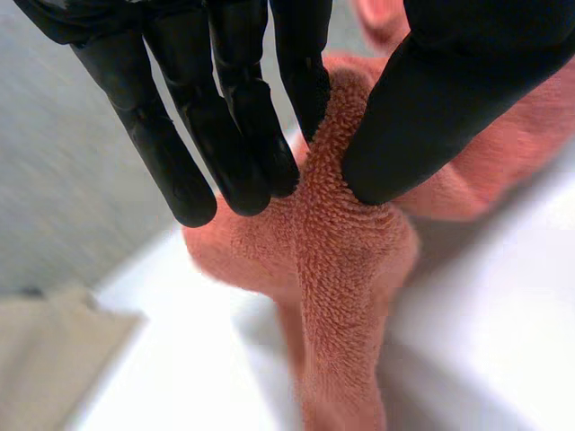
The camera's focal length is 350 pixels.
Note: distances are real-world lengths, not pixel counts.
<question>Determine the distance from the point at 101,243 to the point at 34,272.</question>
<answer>Looks like 115 mm.</answer>
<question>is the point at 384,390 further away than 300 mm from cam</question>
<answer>No</answer>
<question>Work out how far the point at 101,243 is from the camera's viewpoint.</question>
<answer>Looks like 649 mm.</answer>
